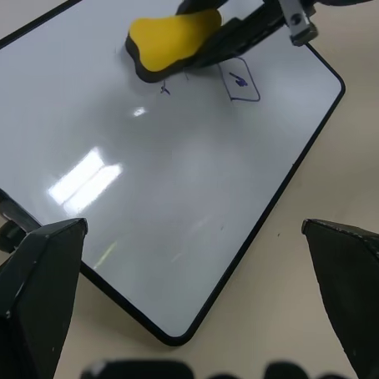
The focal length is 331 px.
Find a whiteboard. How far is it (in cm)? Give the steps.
Location: (154, 209)
Edges: (35, 23), (264, 218)
Size in pixels = sqrt((264 - 35)**2 + (218 - 23)**2) = 301 px
True size ~ 19.3 cm
Depth = focal length * true size / size in pixels = 331 * 19.3 / 301 = 21.2 cm
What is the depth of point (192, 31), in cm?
21.2
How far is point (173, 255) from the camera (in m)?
0.20
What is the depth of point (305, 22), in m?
0.17
